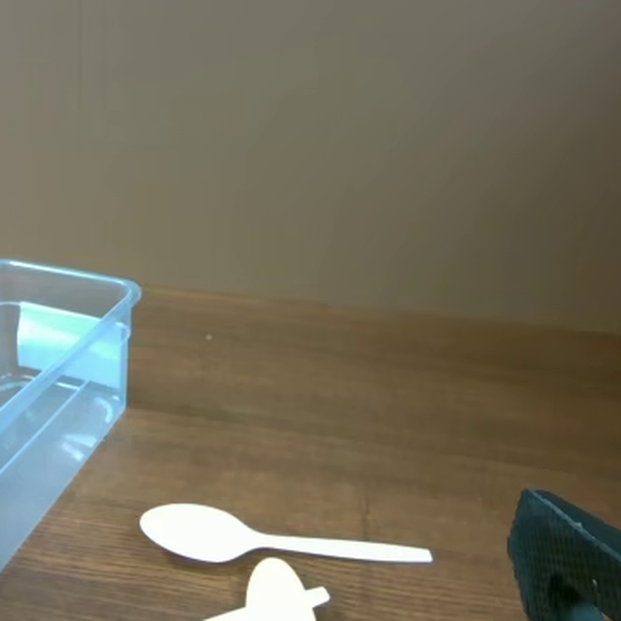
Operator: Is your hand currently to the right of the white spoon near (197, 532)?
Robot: yep
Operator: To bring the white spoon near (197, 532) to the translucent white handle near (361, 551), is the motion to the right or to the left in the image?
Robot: right
